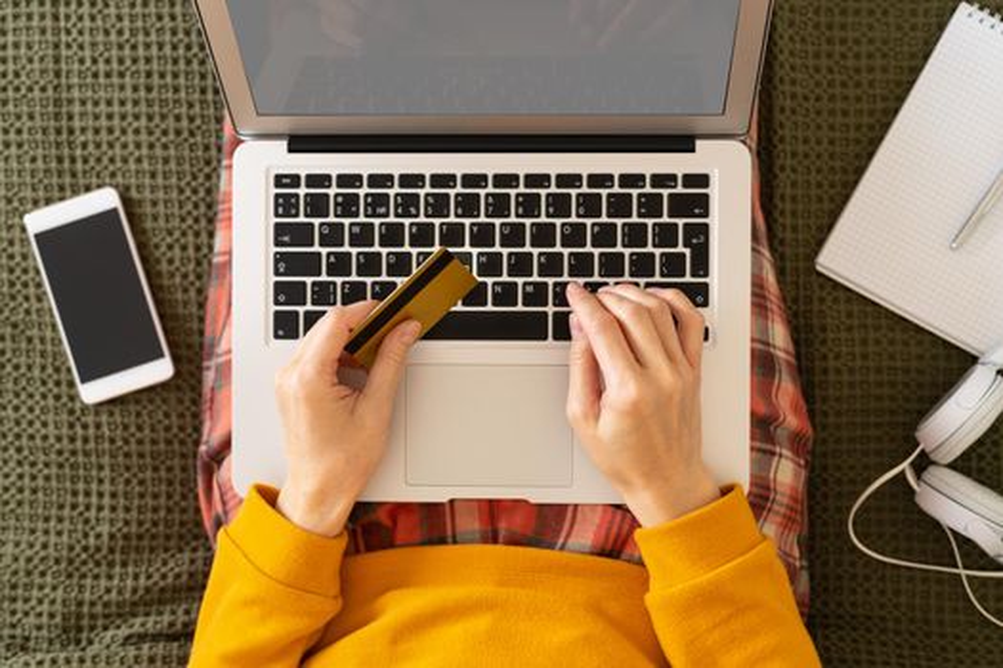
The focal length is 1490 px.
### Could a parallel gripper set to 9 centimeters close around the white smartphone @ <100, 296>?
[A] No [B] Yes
[B]

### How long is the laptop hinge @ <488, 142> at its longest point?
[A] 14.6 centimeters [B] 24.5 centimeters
[B]

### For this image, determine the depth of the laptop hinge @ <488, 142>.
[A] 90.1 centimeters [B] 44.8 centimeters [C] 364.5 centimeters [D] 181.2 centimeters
[A]

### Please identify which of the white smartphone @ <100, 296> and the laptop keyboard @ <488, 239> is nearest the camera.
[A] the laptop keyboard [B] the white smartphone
[A]

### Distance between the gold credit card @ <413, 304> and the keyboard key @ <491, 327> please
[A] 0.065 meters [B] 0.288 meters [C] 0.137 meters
[A]

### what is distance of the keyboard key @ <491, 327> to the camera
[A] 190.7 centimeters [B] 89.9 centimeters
[B]

